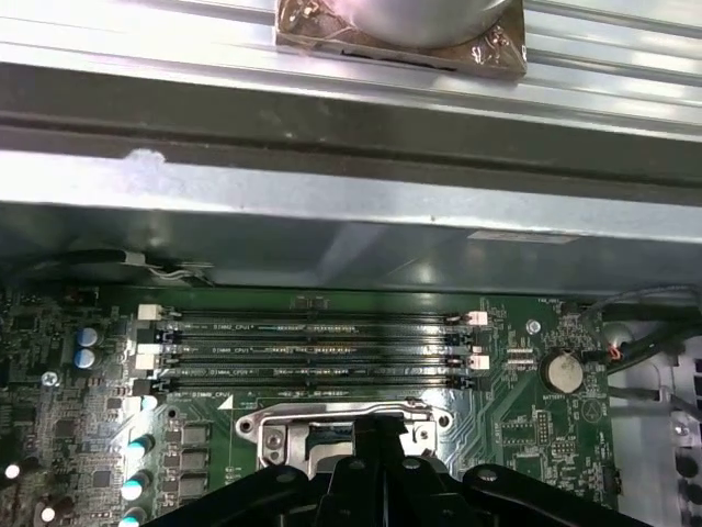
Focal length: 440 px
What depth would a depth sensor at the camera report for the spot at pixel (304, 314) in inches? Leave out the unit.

8.2

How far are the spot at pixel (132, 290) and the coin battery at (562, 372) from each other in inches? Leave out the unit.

8.4

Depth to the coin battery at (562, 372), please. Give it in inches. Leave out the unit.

8.8

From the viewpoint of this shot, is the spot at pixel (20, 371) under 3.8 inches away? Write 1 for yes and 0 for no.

0

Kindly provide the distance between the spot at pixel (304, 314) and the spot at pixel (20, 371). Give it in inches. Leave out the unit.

4.8

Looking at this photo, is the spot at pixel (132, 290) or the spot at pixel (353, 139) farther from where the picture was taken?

spot at pixel (132, 290)

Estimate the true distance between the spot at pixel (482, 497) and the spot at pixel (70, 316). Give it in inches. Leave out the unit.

7.1

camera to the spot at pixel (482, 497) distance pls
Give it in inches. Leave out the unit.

4.1

